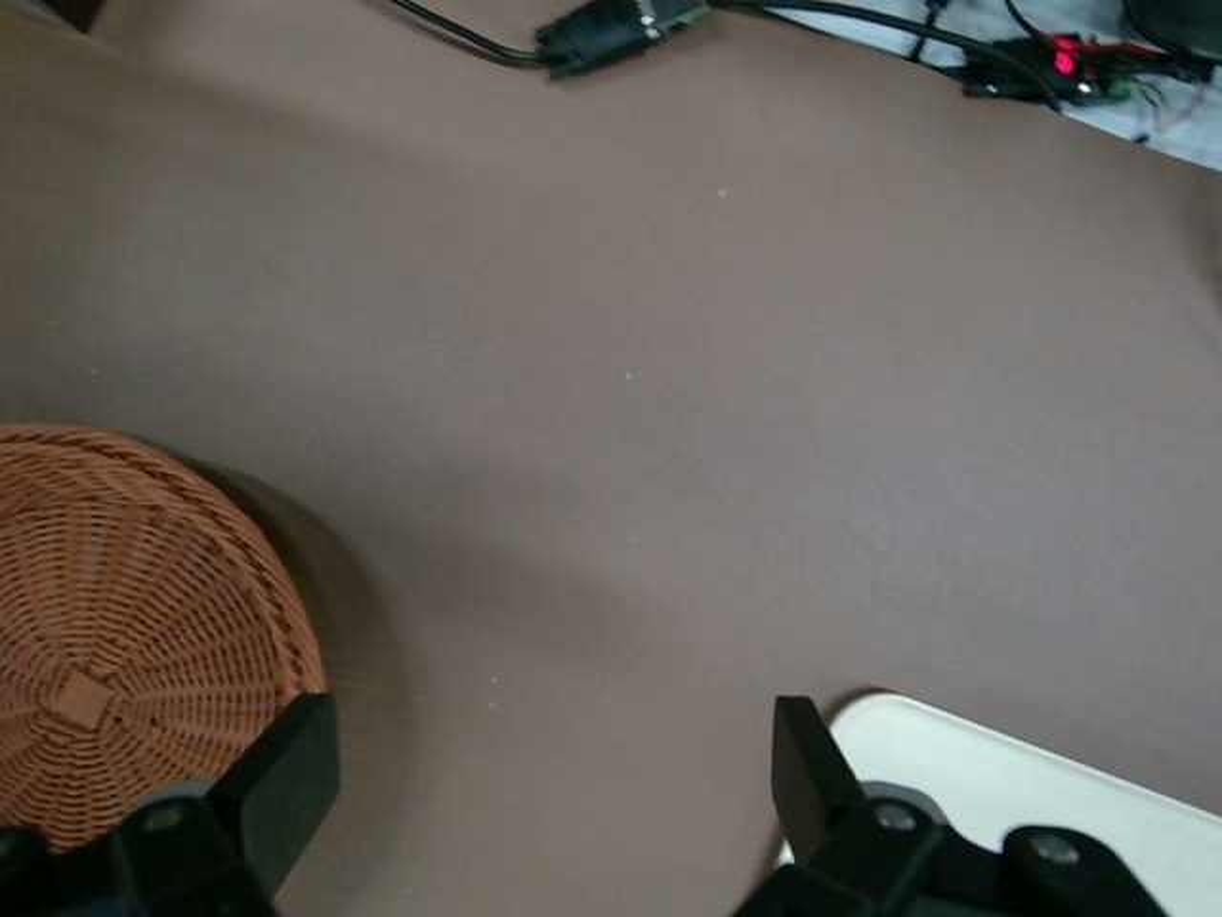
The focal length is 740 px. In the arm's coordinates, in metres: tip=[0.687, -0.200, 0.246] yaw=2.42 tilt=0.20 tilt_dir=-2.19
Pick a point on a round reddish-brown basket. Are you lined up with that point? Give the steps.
Round reddish-brown basket: pixel (159, 639)
Spot straight below the gripper: (602, 578)
Offset right in the picture ~ -0.235 m
Offset up in the picture ~ -0.027 m
Picture right, in the arm's axes = (cos(yaw), sin(yaw)) = (cos(2.42), sin(2.42)) = (-0.751, 0.661)
Picture up, in the arm's axes = (-sin(yaw), cos(yaw)) = (-0.661, -0.751)
Move = offset right * picture right + offset up * picture up = -0.235 * (-0.751, 0.661) + (-0.027) * (-0.661, -0.751) = (0.194, -0.135) m
Target = tip + move = (0.687, -0.200) + (0.194, -0.135) = (0.881, -0.335) m
Distance to move = sqrt(0.194**2 + (-0.135)**2) = 0.236 m
Lined up (within 0.02 m)? 0.236 >= 0.02, so no
